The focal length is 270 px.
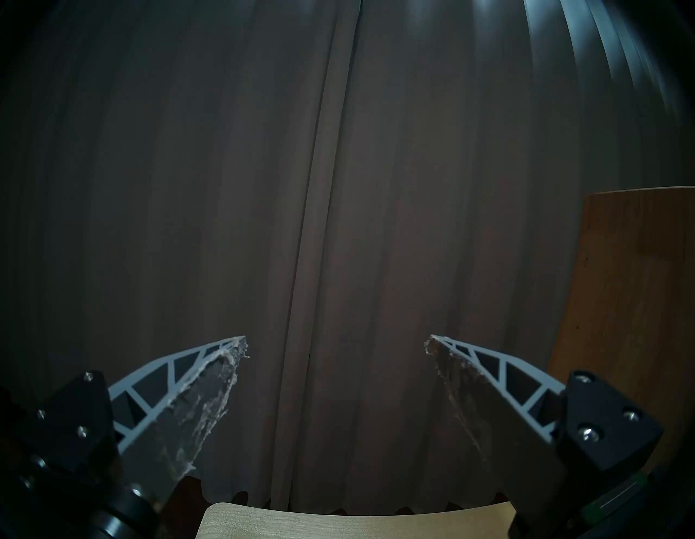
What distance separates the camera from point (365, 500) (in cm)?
87.2

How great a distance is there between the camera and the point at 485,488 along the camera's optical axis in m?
0.861

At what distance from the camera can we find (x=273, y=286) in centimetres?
75.8

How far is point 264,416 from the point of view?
2.597ft

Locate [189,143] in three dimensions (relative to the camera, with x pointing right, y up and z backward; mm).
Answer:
(-447, 362, -705)

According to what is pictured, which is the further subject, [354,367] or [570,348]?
[354,367]

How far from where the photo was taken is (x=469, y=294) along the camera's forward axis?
834mm

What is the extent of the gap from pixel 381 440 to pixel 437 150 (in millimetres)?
967

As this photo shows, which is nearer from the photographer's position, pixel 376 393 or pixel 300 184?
pixel 300 184

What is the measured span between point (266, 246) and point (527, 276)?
0.860 meters

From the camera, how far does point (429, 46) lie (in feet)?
2.455

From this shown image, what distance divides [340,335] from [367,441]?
1.285 feet

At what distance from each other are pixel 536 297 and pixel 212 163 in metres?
1.124

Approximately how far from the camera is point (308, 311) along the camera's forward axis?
2.525ft

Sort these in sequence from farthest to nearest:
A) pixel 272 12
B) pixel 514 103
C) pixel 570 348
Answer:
pixel 514 103 > pixel 272 12 > pixel 570 348

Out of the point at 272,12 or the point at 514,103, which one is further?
the point at 514,103

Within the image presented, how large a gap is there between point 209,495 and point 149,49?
157.4 cm

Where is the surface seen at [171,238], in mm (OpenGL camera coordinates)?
(-502, 87, -728)

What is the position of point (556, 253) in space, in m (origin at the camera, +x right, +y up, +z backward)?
(0.730, 0.050, -0.822)

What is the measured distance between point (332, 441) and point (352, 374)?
10.08 inches

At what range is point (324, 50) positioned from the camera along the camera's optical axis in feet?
2.279

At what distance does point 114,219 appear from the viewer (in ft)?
2.315

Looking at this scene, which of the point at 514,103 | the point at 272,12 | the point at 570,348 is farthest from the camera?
the point at 514,103
